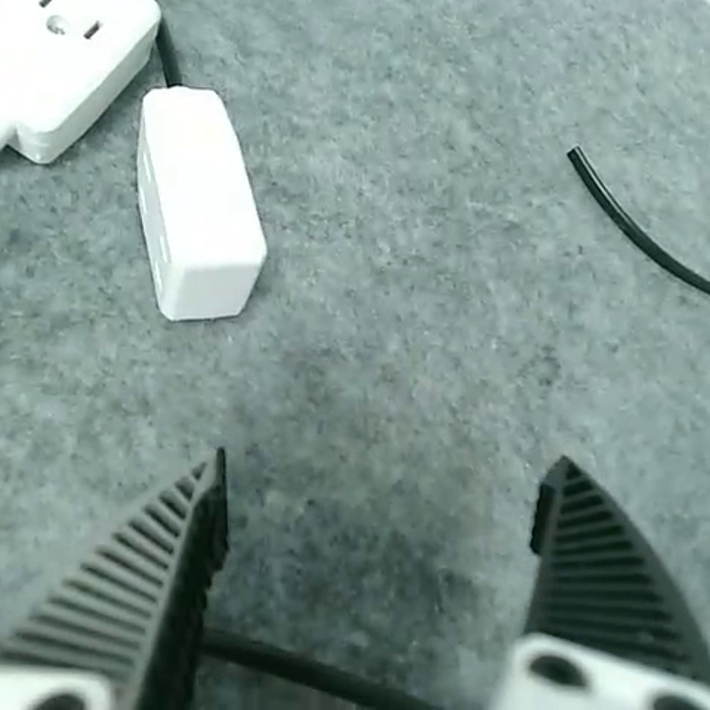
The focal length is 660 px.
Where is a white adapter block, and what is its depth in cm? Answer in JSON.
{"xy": [198, 207], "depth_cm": 14.4}
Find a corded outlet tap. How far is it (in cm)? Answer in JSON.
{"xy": [48, 59], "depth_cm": 15.4}
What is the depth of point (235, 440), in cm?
16.4
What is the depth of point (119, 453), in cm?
15.2
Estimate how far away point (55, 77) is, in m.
0.154
